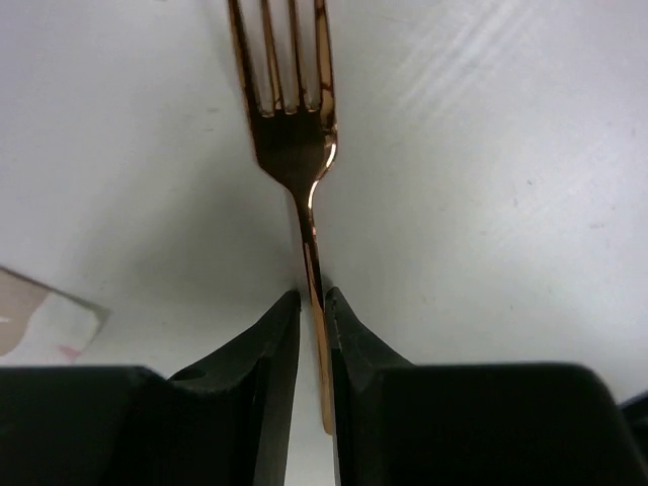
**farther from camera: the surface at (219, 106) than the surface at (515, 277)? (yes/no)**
No.

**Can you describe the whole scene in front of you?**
My two black gripper fingers reach in from the bottom, on either side of the handle of a shiny copper-coloured fork whose tines point toward the top. The fork is over a smooth whitish surface with a few faint marks. Part of a flat beige and white item with a touch of pink is at the left edge, and something dark shows at the lower right edge.

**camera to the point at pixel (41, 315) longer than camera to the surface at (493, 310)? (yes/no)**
No.

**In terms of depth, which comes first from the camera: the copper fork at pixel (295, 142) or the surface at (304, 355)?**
Comparing the copper fork at pixel (295, 142) with the surface at (304, 355), the nearer to the camera is the copper fork at pixel (295, 142).

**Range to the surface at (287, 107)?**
Looking through the camera, the surface at (287, 107) is about 10.7 cm away.

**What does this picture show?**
A shiny copper-coloured fork lies on a pale surface, with its handle between two black gripper fingers.

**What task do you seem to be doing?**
I seem to be picking up or putting down a fork.

